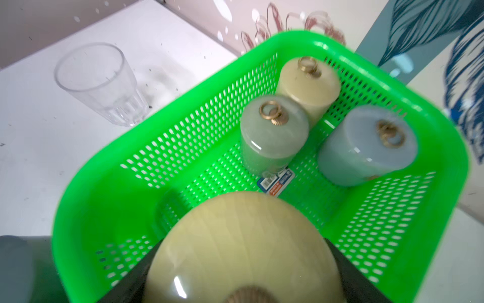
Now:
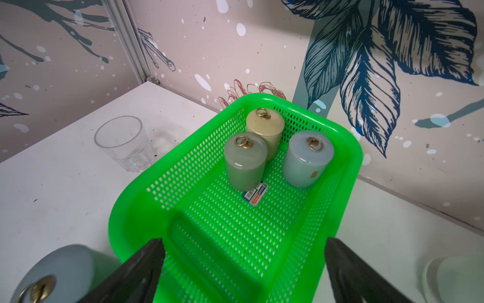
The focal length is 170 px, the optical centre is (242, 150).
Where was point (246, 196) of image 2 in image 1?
[263, 184]
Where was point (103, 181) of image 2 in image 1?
[84, 132]
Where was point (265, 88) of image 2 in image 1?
[315, 23]
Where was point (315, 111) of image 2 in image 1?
[390, 74]
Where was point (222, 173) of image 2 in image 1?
[234, 146]
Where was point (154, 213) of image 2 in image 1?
[137, 194]
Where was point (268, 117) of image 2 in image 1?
[317, 75]
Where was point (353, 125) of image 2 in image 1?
[449, 106]
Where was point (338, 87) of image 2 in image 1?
[455, 35]
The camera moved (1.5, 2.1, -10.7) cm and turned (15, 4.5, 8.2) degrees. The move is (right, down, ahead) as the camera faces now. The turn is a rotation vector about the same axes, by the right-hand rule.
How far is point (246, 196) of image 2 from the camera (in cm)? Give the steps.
In image 1: (263, 184)
Lens distortion: small
Without the rotation = (263, 184) rotated by (-15, -4.5, -8.2) degrees = (259, 231)
Disparity in y = 231 - 196 = 35 px
Pixels from centre = 231 - 150 = 81 px
Depth = (focal length * move down - pixels from centre * move ahead) / disparity = (170 * 2.1 - 81 * (-10.7)) / 35 = (357 - (-866.7)) / 35 = 1223.7 / 35 = 35.0 cm
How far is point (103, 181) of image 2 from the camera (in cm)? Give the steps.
In image 1: (84, 132)
Lens distortion: small
Without the rotation = (84, 132) rotated by (-15, -4.5, -8.2) degrees = (55, 204)
Disparity in x = 55 - 103 = -48 px
Pixels from centre = 55 - 242 = -187 px
Depth = (focal length * move right - pixels from centre * move ahead) / disparity = (170 * 1.5 - (-187) * (-10.7)) / (-48) = (255 - 2000.9) / (-48) = -1745.9 / (-48) = 36.4 cm
